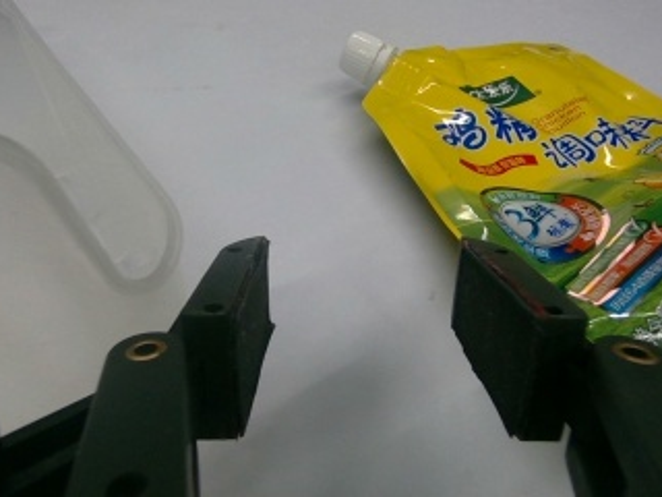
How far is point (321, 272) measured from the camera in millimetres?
149

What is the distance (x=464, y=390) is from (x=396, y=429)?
23 mm

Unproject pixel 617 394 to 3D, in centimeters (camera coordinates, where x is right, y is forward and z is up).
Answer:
(3.7, 5.8, -1.9)

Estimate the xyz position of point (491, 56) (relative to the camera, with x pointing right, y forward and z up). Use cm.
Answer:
(8.3, 23.3, 9.9)

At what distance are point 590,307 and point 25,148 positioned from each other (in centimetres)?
21.6

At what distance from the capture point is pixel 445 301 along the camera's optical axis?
0.144 metres

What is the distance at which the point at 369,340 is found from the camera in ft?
0.438

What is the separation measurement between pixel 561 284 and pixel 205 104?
0.553 ft

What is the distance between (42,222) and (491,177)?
16.6cm

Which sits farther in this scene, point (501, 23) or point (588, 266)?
point (501, 23)

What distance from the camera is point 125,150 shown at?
0.187 metres

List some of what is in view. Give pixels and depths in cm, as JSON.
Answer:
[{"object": "pouch", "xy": [553, 177], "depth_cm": 17.7}]

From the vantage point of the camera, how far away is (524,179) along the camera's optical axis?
0.176 m

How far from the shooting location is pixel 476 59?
0.760 feet

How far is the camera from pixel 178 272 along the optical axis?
0.483ft

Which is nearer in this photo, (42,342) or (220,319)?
(220,319)

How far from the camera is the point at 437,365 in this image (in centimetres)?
12.9

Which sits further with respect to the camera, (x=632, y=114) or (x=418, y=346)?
(x=632, y=114)
